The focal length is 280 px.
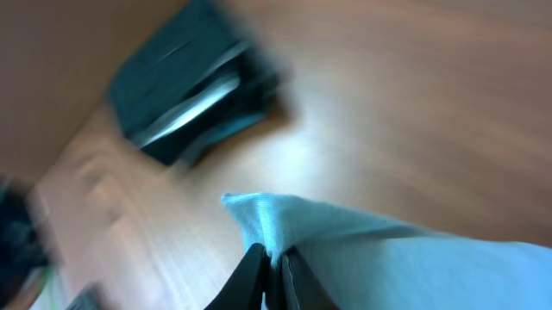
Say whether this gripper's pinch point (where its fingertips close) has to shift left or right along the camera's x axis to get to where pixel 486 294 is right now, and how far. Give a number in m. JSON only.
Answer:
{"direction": "right", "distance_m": 0.224}

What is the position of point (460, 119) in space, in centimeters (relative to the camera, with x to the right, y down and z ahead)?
(24.7, -4.6, 36.8)

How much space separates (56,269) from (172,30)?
0.54 m

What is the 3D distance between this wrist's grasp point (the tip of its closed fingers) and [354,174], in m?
0.32

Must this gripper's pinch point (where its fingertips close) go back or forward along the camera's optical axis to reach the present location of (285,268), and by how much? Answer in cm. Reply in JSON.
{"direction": "back", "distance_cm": 1.8}

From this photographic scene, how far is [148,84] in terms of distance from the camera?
50.4 centimetres

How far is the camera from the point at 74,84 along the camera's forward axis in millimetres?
694

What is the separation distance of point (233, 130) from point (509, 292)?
424 millimetres

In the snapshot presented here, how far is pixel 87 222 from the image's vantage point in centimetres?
58.4

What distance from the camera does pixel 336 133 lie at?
0.43 meters

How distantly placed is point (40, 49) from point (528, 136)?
35.10 inches

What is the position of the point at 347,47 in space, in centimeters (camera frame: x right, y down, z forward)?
(12.7, -18.4, 48.2)

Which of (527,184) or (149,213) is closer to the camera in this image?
(527,184)

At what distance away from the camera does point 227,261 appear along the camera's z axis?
42.7cm

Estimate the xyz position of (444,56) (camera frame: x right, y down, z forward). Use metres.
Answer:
(0.251, -0.143, 0.407)

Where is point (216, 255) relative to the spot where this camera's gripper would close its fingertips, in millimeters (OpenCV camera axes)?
(-90, 124, 343)

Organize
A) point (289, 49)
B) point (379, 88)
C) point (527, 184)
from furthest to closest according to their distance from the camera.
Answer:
point (289, 49) → point (379, 88) → point (527, 184)

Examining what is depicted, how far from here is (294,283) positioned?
67mm

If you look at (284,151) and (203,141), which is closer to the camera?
(284,151)

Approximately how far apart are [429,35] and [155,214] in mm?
554

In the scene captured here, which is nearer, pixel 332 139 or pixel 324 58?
pixel 332 139

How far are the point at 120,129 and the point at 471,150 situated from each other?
0.54 metres

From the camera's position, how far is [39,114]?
668 millimetres

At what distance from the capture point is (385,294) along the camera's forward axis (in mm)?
319

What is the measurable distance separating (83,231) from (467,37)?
777mm

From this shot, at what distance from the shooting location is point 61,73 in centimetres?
66.2

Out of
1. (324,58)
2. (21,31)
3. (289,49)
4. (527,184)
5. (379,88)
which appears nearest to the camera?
(527,184)
